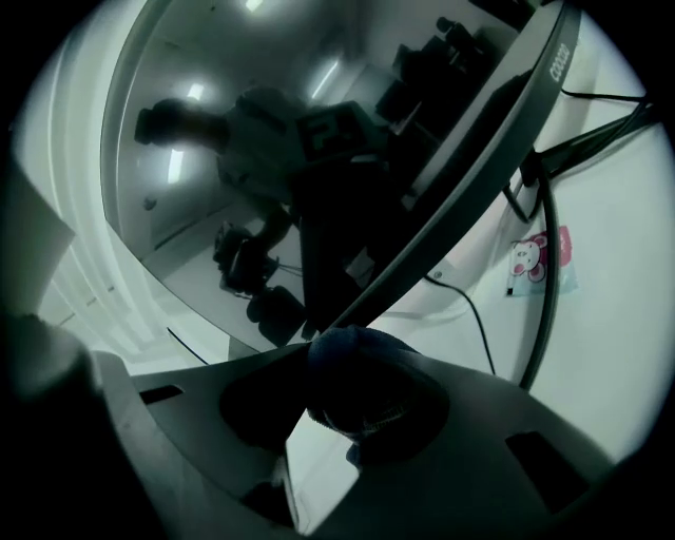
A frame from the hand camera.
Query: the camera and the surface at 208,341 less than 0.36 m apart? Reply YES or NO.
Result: NO
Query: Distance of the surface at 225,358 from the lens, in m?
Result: Estimated at 0.852 m.
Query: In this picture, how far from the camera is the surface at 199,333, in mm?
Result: About 852 mm from the camera.
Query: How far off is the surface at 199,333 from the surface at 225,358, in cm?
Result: About 24.7 cm, straight-line.
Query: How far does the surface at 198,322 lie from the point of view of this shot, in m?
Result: Maybe 0.895 m.
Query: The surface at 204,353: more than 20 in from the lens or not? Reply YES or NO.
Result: YES
